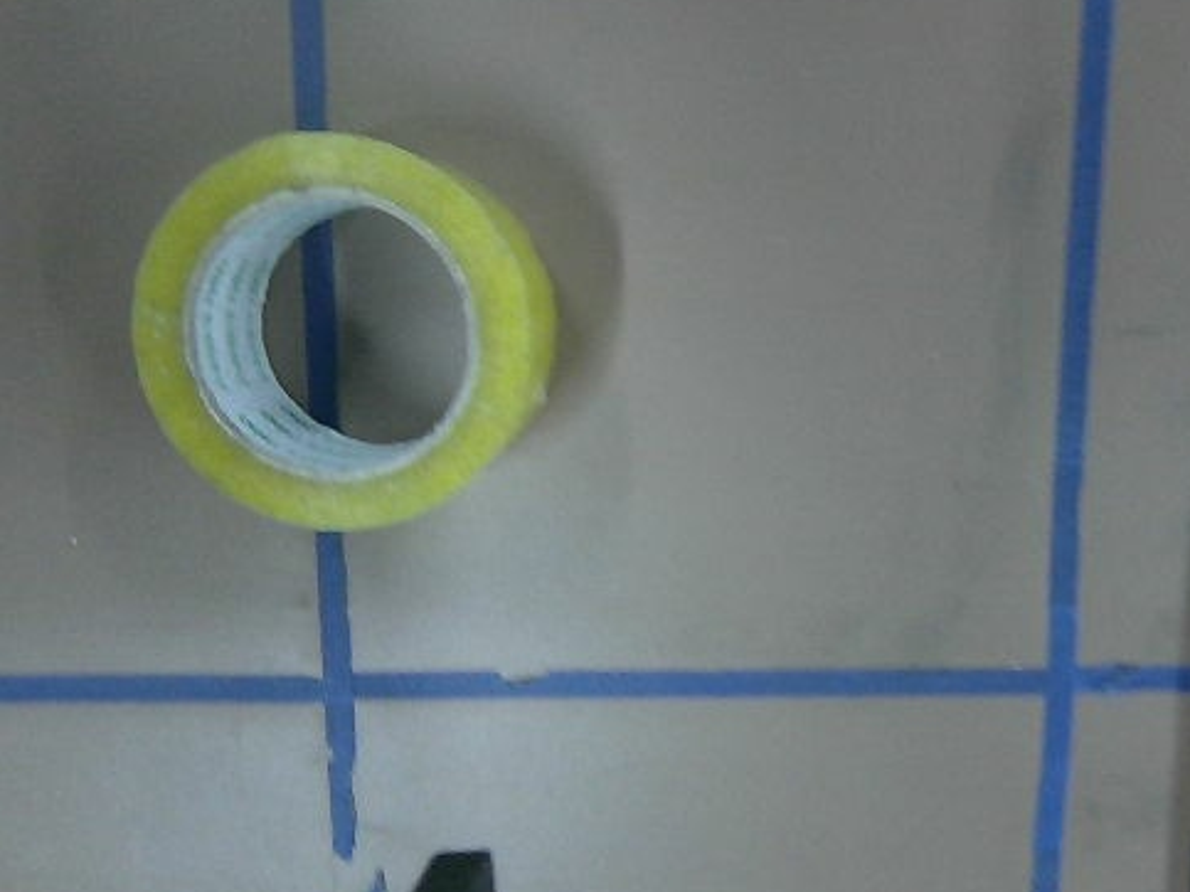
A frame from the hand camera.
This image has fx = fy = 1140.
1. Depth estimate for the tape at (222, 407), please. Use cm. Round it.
33 cm
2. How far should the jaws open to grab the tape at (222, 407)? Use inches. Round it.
4 in
